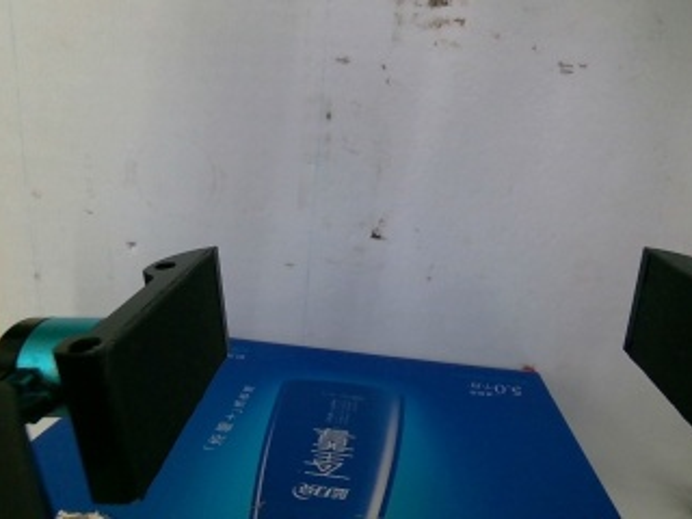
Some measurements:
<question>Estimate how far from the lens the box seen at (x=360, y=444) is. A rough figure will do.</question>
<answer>I'd estimate 0.22 metres.</answer>
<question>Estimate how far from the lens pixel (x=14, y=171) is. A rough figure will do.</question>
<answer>I'd estimate 0.31 metres.</answer>
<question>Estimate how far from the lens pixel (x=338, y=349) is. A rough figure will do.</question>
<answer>I'd estimate 0.32 metres.</answer>
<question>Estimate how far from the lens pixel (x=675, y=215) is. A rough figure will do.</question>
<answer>I'd estimate 0.27 metres.</answer>
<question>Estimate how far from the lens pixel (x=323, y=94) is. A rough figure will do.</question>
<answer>I'd estimate 0.28 metres.</answer>
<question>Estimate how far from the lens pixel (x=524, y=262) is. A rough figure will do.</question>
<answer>I'd estimate 0.29 metres.</answer>
